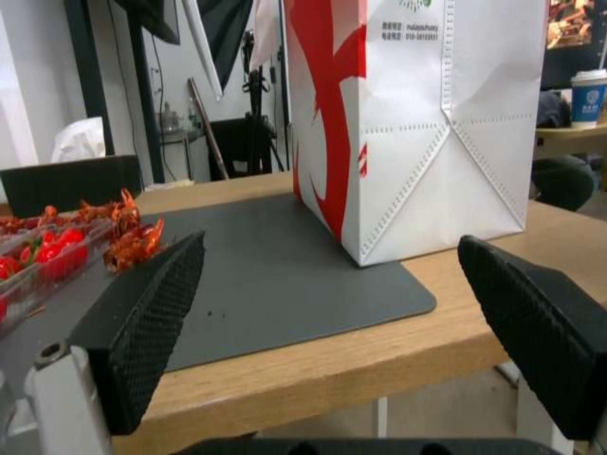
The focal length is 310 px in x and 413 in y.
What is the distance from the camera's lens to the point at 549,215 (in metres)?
0.355

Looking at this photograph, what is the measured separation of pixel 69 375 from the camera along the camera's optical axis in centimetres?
6.4

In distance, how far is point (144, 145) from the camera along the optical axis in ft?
4.545

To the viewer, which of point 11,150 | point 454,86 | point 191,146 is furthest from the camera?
point 191,146

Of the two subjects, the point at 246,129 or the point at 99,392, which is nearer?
the point at 99,392

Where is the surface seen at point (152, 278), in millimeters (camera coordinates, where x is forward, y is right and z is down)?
(89, -44, 11)

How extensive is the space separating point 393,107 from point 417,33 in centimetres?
5.0

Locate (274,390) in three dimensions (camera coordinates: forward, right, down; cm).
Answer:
(17.6, -1.8, 7.0)

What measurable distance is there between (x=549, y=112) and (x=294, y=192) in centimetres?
98.6

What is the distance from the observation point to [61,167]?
0.634 meters

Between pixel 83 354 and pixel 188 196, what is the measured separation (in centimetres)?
64.1

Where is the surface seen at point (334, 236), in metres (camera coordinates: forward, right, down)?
(0.365, 0.034, 0.008)

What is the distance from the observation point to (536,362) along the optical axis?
8.3 centimetres

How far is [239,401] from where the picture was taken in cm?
17.4

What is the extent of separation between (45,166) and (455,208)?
75.9 cm

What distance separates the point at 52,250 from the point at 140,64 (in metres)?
1.165

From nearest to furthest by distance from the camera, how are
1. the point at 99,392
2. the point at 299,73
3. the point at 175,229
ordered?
the point at 99,392 → the point at 299,73 → the point at 175,229

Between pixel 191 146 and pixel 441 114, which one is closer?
pixel 441 114

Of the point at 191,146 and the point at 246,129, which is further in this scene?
the point at 246,129

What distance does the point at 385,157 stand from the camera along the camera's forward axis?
0.272 metres

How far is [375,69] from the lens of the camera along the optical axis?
0.838 feet

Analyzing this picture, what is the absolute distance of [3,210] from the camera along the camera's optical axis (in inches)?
26.61

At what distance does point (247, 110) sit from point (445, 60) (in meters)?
2.774
